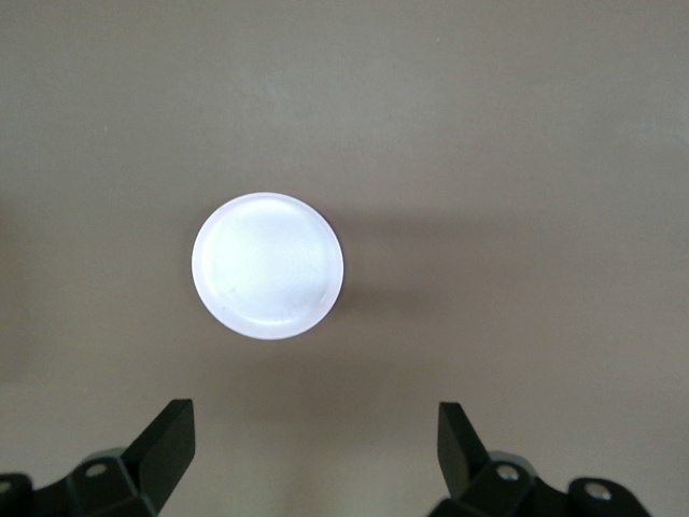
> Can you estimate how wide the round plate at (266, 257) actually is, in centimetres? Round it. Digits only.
18
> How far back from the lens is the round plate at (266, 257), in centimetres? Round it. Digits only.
52
